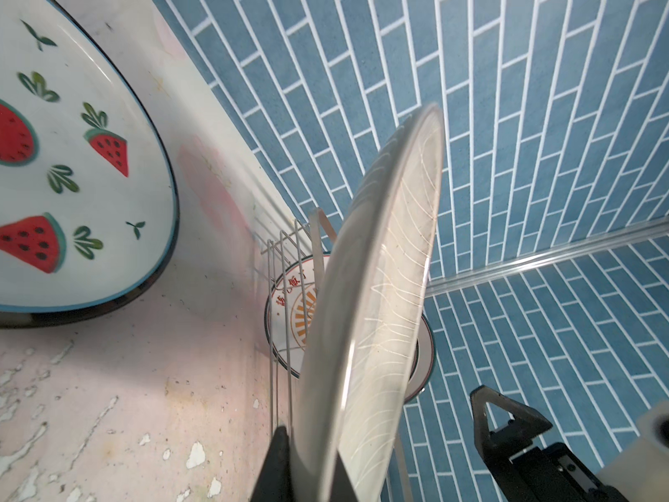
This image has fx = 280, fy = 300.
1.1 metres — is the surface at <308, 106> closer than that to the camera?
Yep.
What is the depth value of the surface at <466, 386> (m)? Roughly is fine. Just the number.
0.79
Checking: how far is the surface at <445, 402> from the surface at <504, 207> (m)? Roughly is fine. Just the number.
0.50
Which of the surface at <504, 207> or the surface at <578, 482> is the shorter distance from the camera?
surface at <578, 482>
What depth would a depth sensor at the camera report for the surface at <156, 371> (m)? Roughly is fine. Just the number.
0.21
